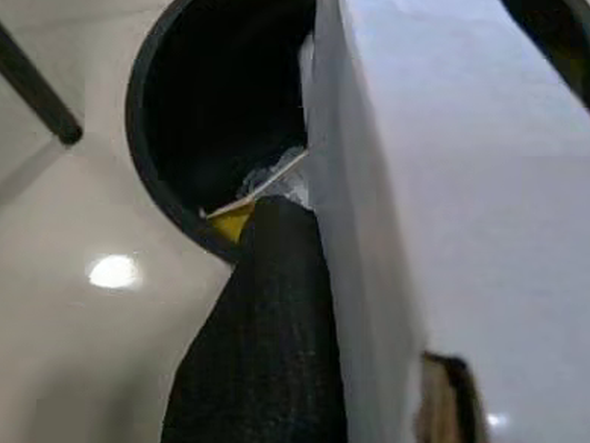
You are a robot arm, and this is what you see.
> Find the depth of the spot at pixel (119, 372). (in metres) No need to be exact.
about 0.53 metres
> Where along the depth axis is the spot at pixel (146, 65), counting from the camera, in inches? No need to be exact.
about 13 inches
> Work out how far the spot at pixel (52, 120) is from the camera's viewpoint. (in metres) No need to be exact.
about 0.61 metres
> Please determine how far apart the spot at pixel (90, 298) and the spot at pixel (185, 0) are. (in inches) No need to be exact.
about 13 inches
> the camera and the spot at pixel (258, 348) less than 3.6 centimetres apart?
no
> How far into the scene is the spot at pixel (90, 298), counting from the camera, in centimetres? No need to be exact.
about 57 centimetres
